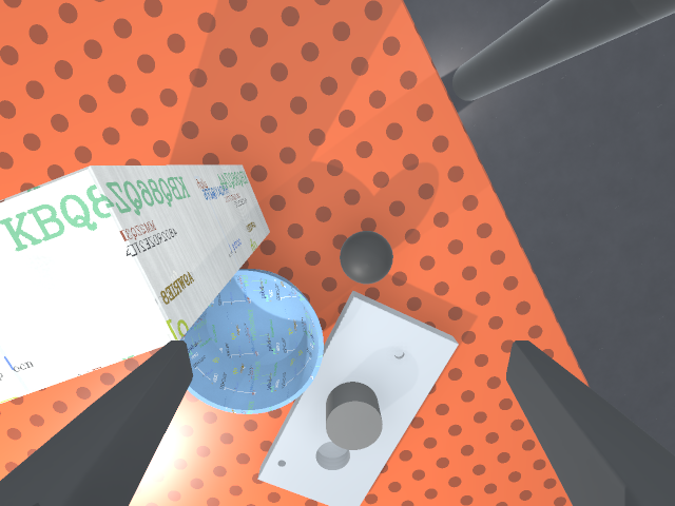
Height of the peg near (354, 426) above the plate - 28 mm
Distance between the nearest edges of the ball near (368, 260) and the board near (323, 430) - 16 mm
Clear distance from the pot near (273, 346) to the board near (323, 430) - 13 mm
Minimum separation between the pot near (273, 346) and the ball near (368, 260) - 36 mm
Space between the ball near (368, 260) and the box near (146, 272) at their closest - 60 mm
